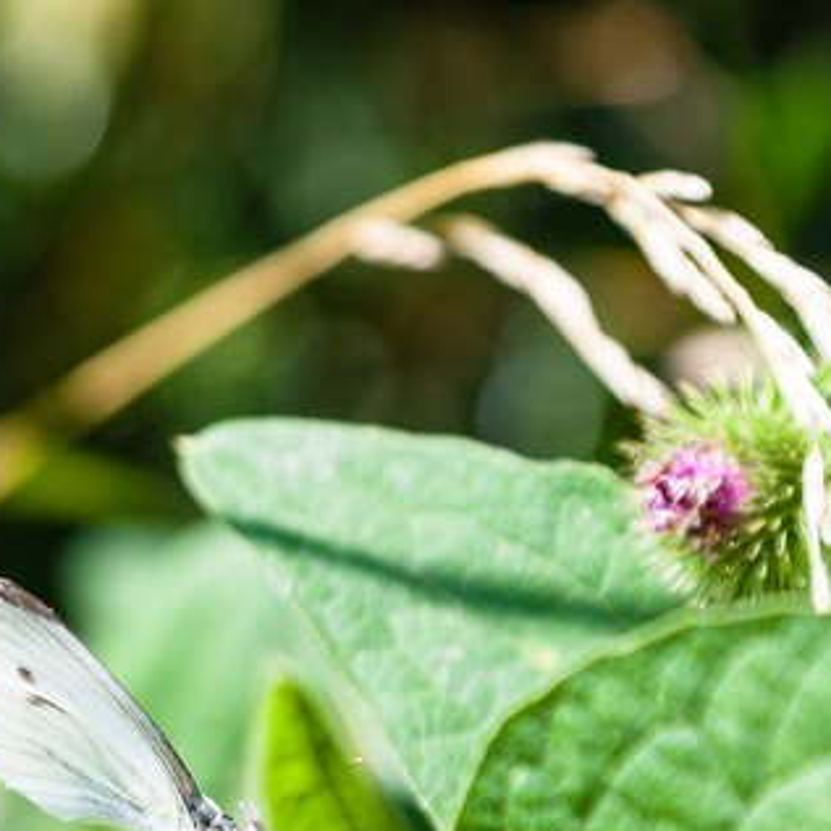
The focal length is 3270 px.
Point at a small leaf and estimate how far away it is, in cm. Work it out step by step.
Position in the image: (433, 572)
Edges: (182, 452), (591, 646)
Size in pixels = √((591 - 182)² + (646 - 452)²) = 453 px
True size ≈ 4.3 cm
Distance = focal length × true size / size in pixels = 3270 × 4.3 / 453 = 31.0 cm
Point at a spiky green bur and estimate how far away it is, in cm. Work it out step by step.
Position in the image: (735, 494)
Edges: (680, 399), (790, 591)
Size in pixels = √((790 - 680)² + (591 - 399)²) = 221 px
True size ≈ 2.0 cm
Distance = focal length × true size / size in pixels = 3270 × 2.0 / 221 = 29.6 cm
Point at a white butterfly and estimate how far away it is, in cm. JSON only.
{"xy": [69, 727], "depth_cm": 28.1}
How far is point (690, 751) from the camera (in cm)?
26.0
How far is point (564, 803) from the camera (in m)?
0.263
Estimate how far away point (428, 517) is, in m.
0.311
